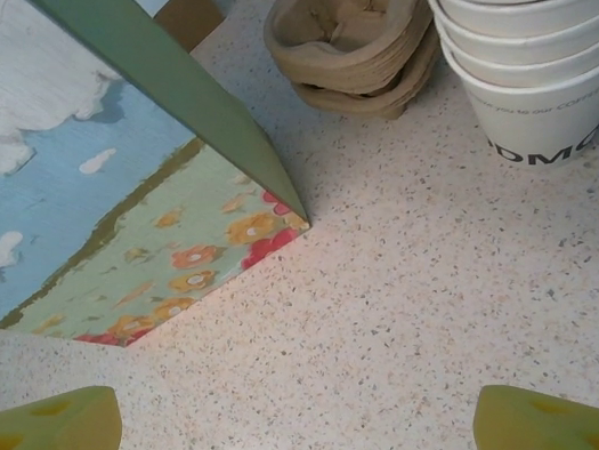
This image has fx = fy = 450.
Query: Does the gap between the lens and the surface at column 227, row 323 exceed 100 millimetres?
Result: yes
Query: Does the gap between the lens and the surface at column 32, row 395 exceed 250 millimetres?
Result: yes
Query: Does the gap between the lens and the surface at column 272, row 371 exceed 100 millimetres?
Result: yes
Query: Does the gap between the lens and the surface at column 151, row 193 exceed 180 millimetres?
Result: yes
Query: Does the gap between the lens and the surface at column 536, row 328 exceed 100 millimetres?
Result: yes
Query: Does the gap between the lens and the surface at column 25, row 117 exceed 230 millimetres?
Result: no
